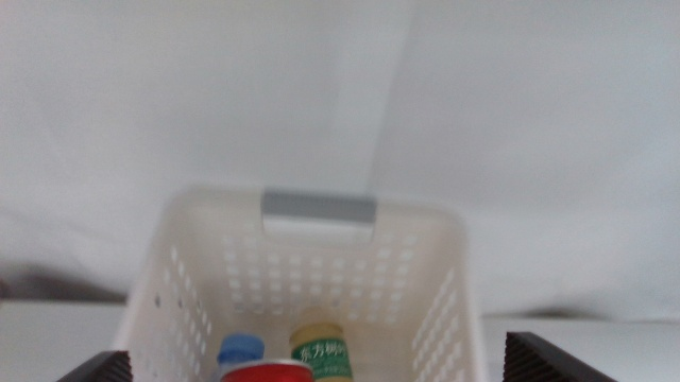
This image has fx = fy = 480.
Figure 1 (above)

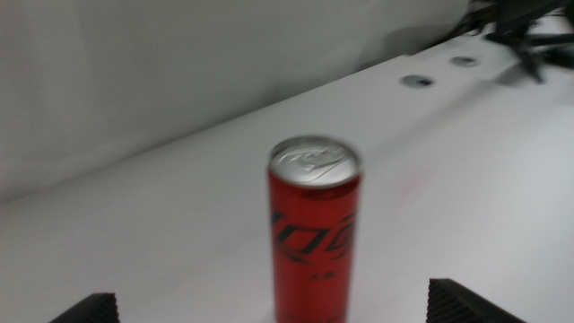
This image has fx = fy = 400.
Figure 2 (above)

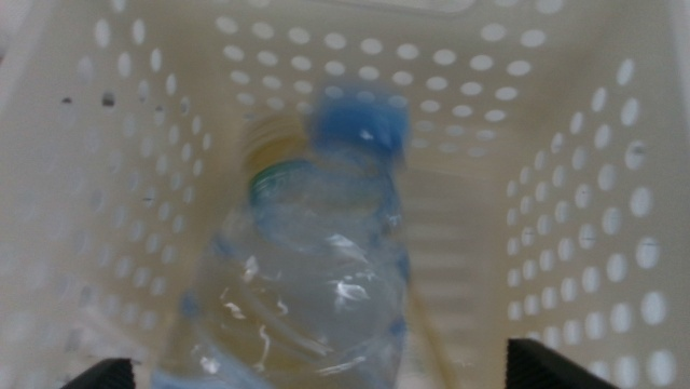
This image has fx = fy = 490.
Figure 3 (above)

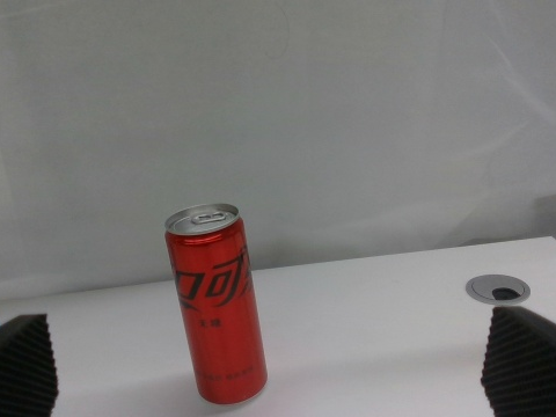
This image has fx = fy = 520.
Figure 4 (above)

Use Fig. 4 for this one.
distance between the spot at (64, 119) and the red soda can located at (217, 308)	311 millimeters.
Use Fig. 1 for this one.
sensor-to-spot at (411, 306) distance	365 millimeters.
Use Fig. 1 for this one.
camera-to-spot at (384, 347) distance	379 millimeters.
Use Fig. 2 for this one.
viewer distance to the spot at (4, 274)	340 millimeters.
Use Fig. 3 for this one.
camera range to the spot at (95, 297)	188 millimeters.
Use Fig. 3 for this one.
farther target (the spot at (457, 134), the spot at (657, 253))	The spot at (457, 134).
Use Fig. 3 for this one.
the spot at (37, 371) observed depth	170 millimeters.
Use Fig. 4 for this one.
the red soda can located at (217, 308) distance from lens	359 millimeters.
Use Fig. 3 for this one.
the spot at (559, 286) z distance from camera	198 millimeters.
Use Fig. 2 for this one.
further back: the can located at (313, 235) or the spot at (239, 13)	The spot at (239, 13).
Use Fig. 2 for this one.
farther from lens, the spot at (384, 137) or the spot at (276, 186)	The spot at (384, 137).
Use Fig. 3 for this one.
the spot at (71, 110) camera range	169 millimeters.
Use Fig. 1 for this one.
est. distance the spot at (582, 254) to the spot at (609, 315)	128 millimeters.
